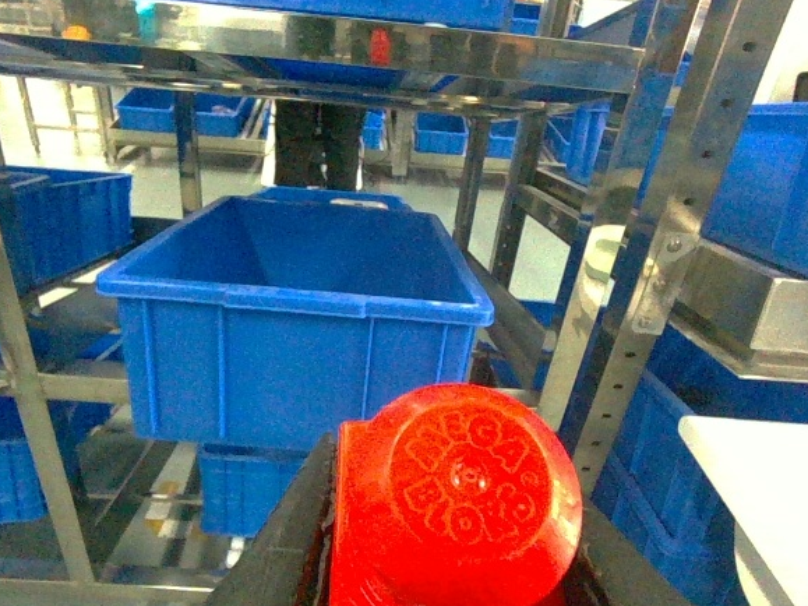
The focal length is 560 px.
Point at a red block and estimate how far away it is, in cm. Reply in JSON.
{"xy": [458, 528], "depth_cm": 6.5}
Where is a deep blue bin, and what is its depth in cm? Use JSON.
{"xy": [278, 320], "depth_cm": 49.2}
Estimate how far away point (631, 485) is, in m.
0.85
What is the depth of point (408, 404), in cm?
7.8
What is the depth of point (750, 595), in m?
0.55
